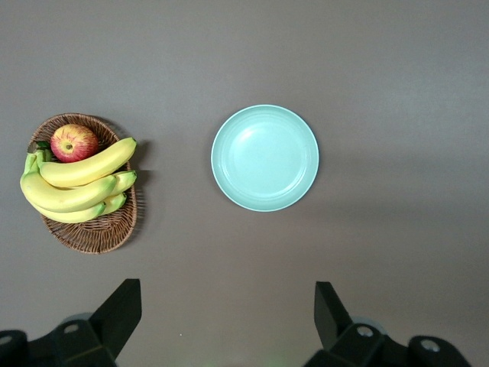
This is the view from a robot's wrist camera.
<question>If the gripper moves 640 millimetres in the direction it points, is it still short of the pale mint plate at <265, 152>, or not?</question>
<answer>nope</answer>
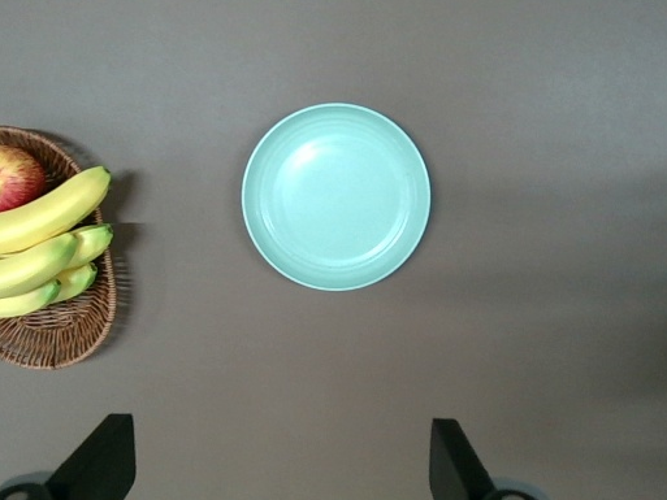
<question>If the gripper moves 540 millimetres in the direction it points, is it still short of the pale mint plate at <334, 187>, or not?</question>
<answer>nope</answer>
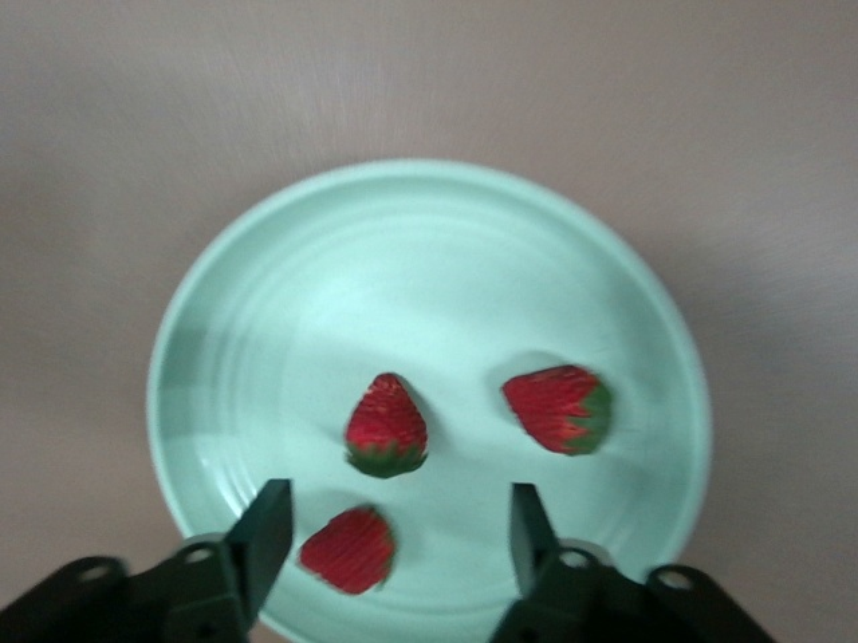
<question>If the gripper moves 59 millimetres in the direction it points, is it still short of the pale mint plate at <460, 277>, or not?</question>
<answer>nope</answer>
